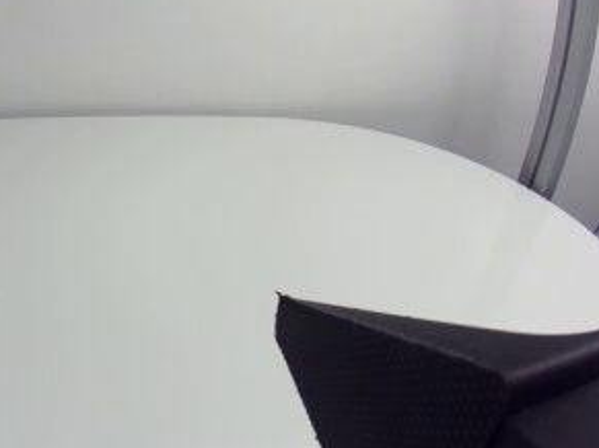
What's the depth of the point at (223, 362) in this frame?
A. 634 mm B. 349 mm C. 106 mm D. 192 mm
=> B
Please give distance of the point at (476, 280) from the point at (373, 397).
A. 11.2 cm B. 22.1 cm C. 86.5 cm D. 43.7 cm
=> D
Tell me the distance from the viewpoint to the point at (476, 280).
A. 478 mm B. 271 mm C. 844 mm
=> A
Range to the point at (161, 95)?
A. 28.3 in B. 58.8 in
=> A
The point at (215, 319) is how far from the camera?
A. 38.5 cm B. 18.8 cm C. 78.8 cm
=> A
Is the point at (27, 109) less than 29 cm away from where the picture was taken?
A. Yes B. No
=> B
